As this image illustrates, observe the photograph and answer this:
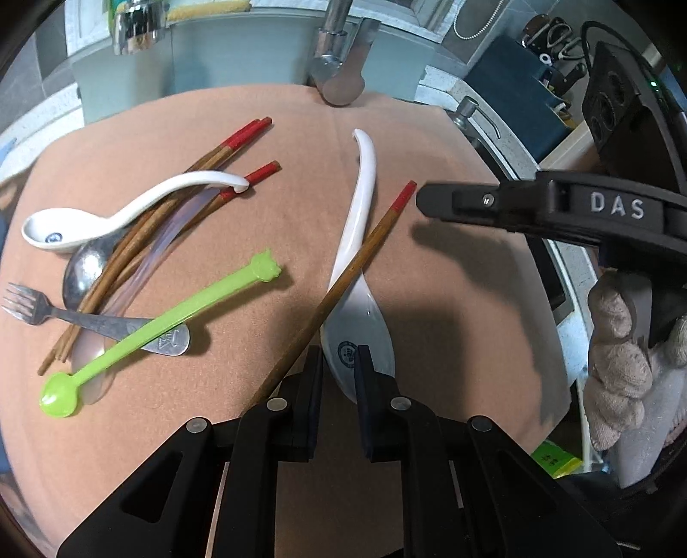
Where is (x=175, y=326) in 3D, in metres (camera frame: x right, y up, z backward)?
(-0.072, -0.018, -0.100)

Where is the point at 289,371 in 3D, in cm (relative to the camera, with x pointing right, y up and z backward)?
(-2.5, -4.4, -12.6)

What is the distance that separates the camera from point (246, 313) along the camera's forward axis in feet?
0.43

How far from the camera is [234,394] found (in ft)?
0.38

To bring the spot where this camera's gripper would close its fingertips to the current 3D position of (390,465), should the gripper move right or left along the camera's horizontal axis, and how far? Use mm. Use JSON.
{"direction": "right", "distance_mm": 29}

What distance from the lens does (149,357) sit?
0.11 metres

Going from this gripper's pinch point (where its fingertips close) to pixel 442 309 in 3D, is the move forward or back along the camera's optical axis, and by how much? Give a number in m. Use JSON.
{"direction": "forward", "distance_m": 0.034}

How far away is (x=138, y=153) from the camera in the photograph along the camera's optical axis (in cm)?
14.7

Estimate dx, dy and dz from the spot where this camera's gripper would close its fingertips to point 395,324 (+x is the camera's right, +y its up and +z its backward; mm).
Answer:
(33, 11, -21)

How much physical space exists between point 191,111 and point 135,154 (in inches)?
2.69

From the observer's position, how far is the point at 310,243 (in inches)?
6.15

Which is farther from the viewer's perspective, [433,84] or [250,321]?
[433,84]

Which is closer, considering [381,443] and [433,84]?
[381,443]

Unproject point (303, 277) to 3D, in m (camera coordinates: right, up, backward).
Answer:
(-0.020, 0.004, -0.147)

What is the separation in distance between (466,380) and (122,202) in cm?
26.5

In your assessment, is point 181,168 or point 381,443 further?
point 181,168

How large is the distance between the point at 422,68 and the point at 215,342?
17.37 inches

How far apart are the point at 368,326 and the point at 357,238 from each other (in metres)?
0.05

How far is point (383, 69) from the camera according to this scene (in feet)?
0.92

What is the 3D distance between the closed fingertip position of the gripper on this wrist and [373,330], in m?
0.02

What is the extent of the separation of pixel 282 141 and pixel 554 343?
311 millimetres

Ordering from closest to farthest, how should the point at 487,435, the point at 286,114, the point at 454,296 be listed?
the point at 487,435 < the point at 454,296 < the point at 286,114

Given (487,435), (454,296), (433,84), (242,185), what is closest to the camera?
(487,435)

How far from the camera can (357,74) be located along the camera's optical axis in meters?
0.19

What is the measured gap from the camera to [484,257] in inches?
7.76

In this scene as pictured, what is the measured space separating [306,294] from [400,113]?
0.808 feet

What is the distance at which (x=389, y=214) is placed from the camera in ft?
0.58
